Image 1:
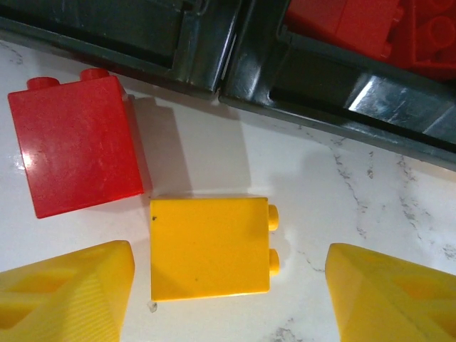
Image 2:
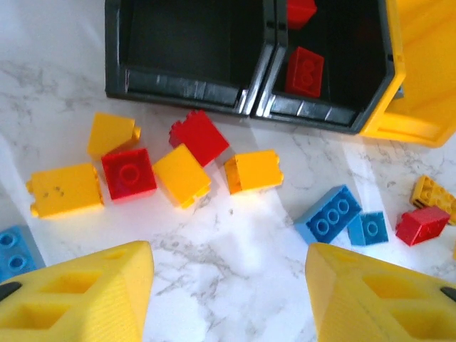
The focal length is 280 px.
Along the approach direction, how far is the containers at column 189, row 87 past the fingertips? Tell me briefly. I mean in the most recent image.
16.1 centimeters or so.
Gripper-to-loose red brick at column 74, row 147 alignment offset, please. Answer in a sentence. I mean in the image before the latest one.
The offset is 4.7 centimeters to the left and 3.7 centimeters up.
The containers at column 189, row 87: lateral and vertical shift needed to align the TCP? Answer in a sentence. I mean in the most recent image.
3.5 centimeters to the left and 2.0 centimeters up should do it.
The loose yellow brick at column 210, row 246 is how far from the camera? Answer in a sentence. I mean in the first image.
The loose yellow brick at column 210, row 246 sits about 8.9 centimeters away.
